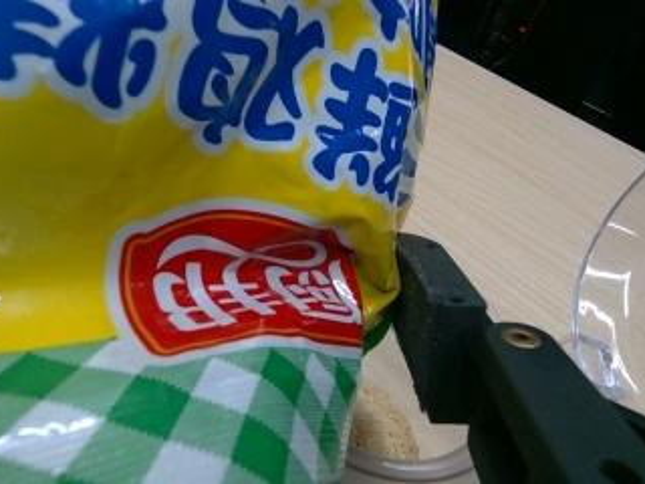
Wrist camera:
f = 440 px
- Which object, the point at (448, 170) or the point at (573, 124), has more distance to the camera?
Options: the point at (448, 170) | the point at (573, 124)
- the point at (573, 124)
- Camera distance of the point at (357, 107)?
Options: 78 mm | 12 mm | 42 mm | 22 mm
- 78 mm
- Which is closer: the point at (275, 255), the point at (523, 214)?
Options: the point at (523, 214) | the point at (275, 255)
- the point at (275, 255)
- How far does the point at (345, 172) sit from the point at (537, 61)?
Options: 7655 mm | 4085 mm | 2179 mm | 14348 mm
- 2179 mm
